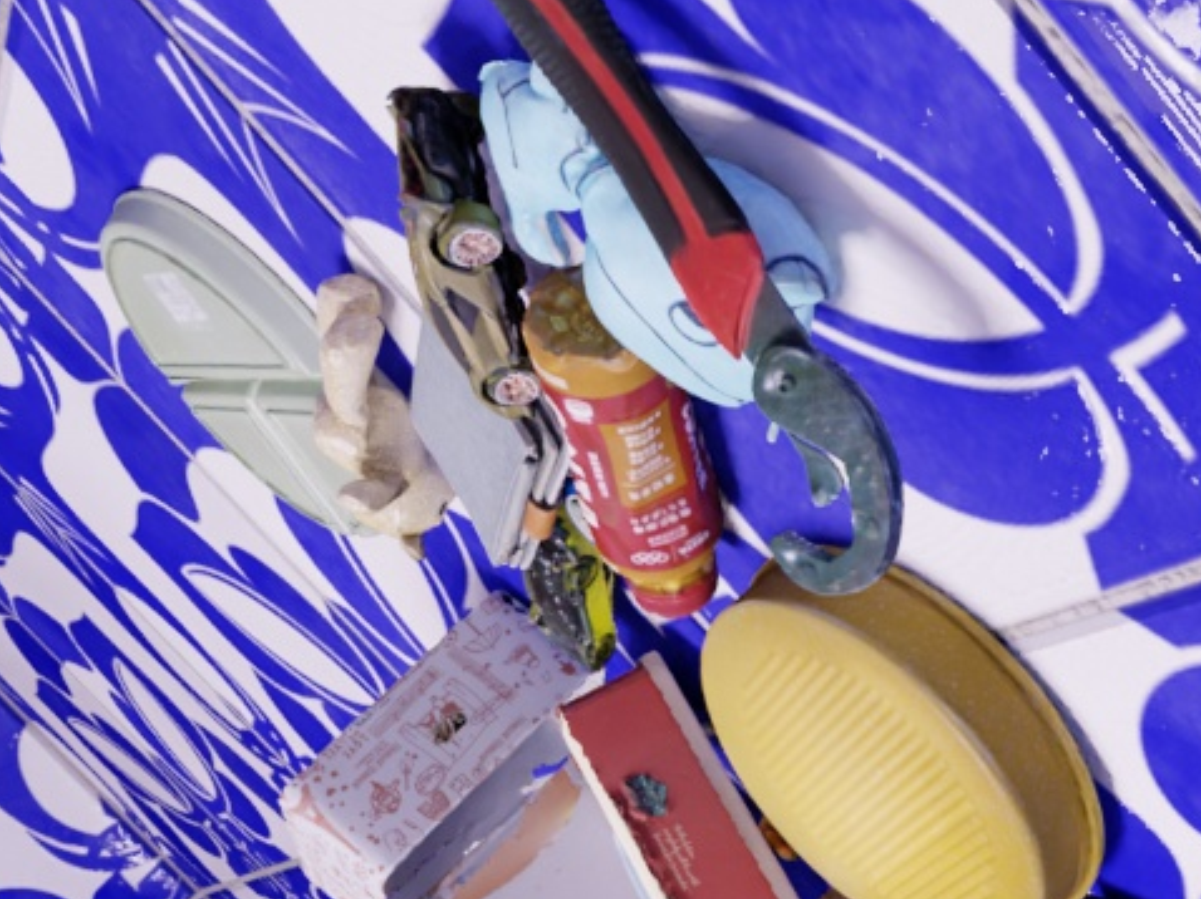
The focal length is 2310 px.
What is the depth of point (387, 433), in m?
1.095
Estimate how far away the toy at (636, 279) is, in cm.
80.4
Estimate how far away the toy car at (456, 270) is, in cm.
89.9
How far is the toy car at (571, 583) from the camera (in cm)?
113.4
